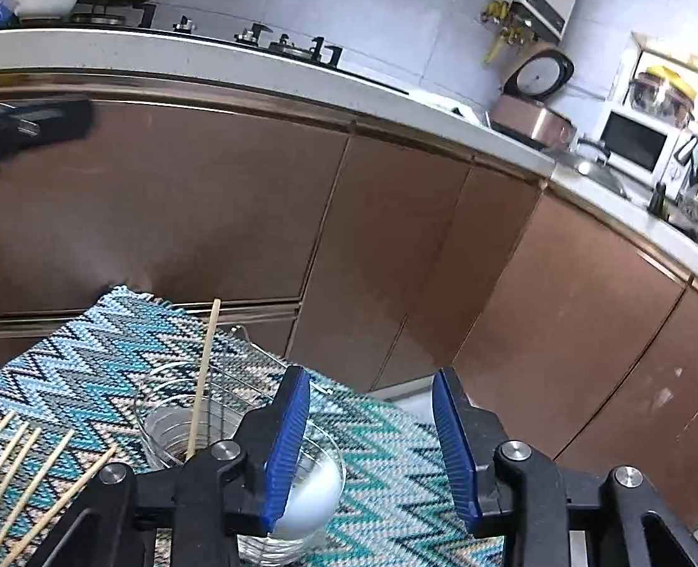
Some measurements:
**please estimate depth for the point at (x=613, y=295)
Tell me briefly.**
The point at (x=613, y=295) appears at a camera distance of 74.4 cm.

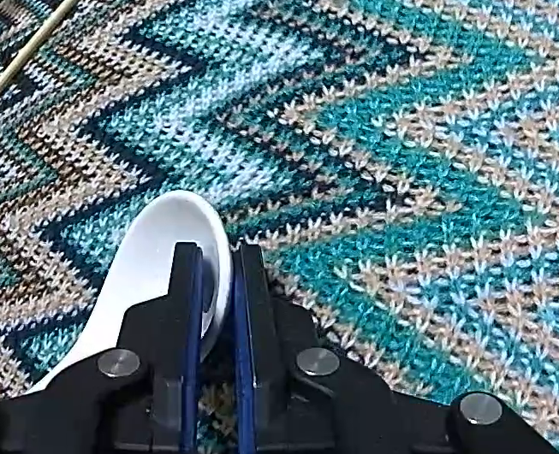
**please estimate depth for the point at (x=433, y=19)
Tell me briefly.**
The point at (x=433, y=19) appears at a camera distance of 13.8 cm.

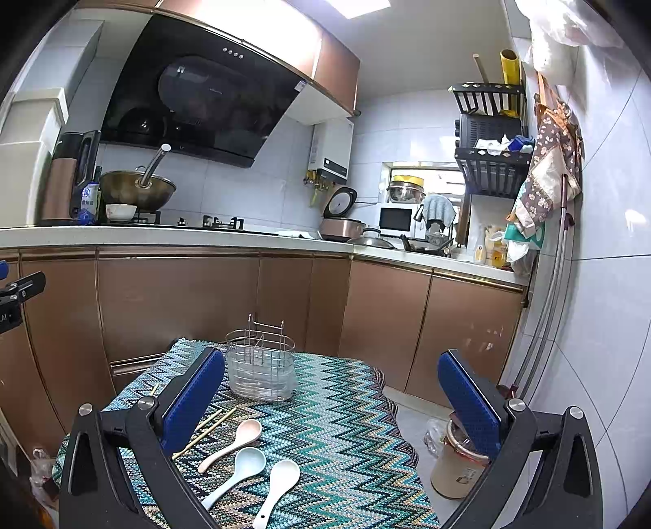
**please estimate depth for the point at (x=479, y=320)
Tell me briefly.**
The point at (x=479, y=320) appears at a camera distance of 96.7 cm.

